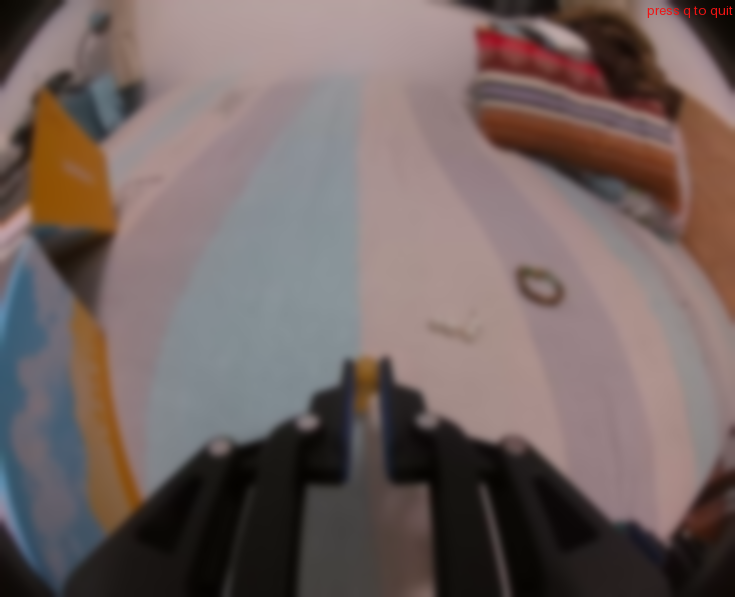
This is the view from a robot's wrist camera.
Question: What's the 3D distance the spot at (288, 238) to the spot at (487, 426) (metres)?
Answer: 0.237

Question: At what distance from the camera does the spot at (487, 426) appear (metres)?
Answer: 0.165

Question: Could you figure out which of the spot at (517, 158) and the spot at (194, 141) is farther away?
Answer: spot at (517, 158)

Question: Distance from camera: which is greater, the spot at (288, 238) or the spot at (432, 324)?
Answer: spot at (288, 238)

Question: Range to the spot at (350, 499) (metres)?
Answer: 0.132

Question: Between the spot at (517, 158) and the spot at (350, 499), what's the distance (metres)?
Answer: 0.758

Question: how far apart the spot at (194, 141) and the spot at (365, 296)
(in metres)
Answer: 0.564

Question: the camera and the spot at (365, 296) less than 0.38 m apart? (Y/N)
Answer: Y.

